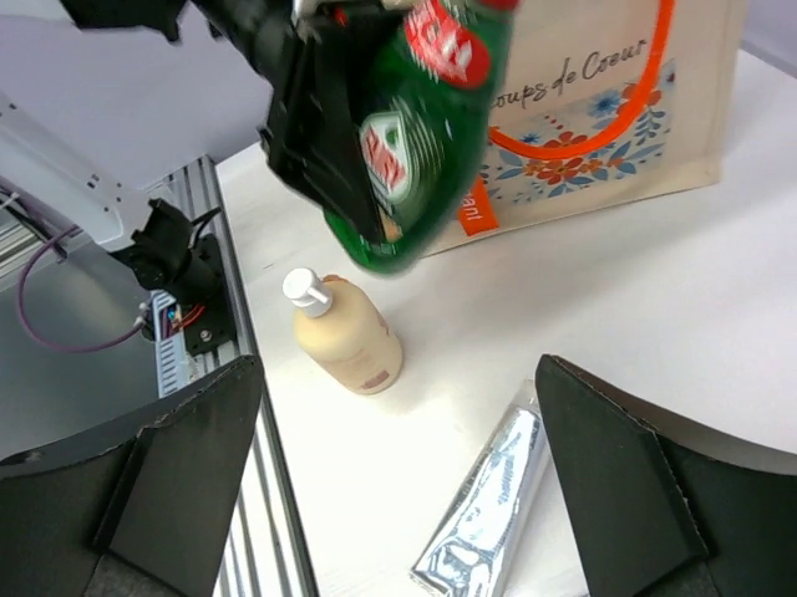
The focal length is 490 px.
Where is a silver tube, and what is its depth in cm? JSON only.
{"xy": [466, 560], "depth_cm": 39.5}
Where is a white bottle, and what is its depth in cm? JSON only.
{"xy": [341, 330], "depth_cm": 42.3}
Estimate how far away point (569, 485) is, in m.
0.123
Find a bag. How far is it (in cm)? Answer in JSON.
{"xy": [610, 115], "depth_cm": 44.3}
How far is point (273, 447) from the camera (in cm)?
52.1
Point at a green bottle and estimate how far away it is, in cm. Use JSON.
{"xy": [432, 83], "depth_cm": 23.4}
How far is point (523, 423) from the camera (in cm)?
41.3
